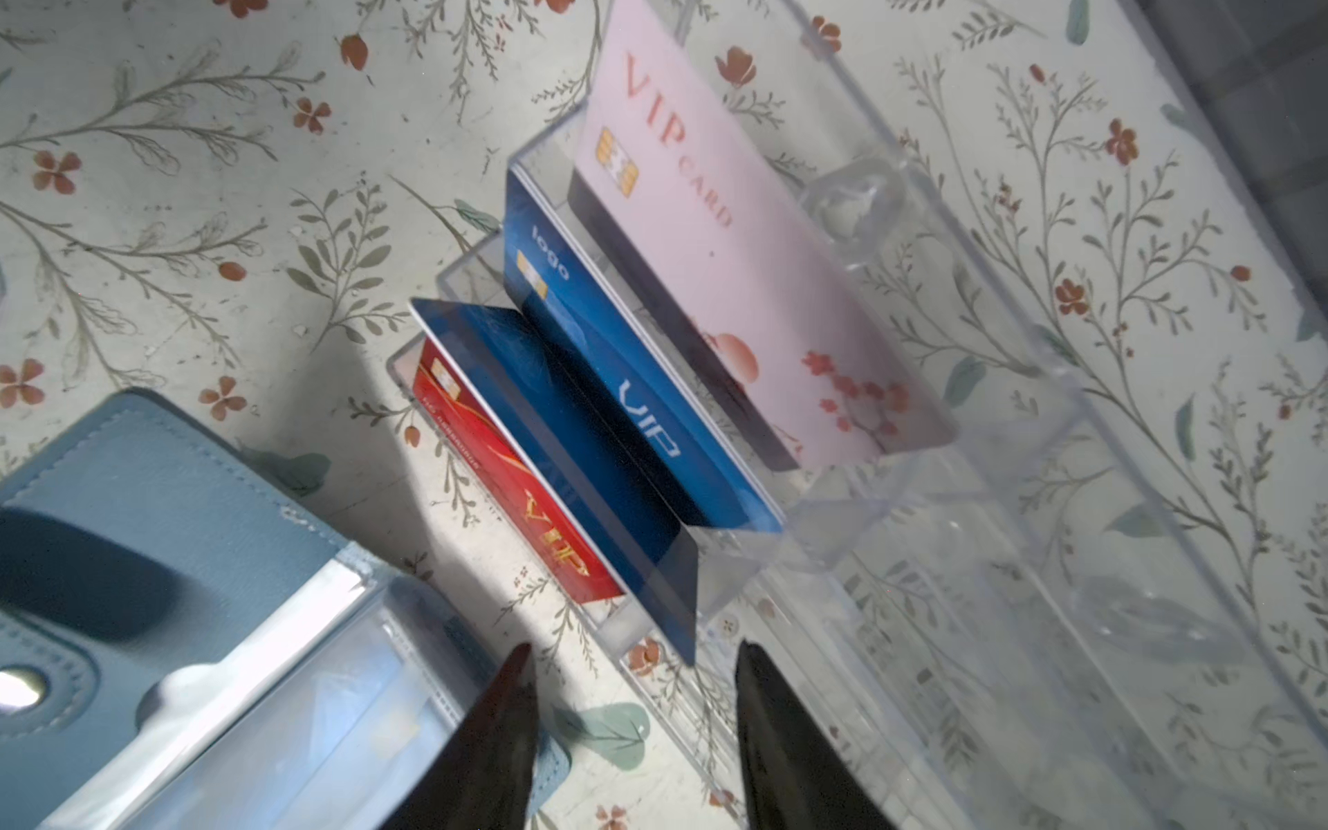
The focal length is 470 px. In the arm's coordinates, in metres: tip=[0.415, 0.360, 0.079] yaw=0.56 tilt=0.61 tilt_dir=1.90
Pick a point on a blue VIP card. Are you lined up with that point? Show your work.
Blue VIP card: pixel (569, 303)
Going straight down, the gripper lands at: (603, 588)
Gap right in the picture ≈ -0.014 m
Gap up in the picture ≈ 0.072 m
Picture right, in the arm's axes = (cos(yaw), sin(yaw)) = (cos(0.56), sin(0.56)) = (0.847, 0.531)
Picture up, in the arm's axes = (-sin(yaw), cos(yaw)) = (-0.531, 0.847)
Move = gap right × picture right + gap up × picture up = -0.014 × (0.847, 0.531) + 0.072 × (-0.531, 0.847) = (-0.050, 0.054) m
Target = tip + move = (0.415, 0.360) + (-0.050, 0.054) = (0.365, 0.414) m
Distance to move = √((-0.050)² + 0.054²) = 0.074 m
Lined up (within 0.02 m)? 0.074 ≥ 0.02, so no
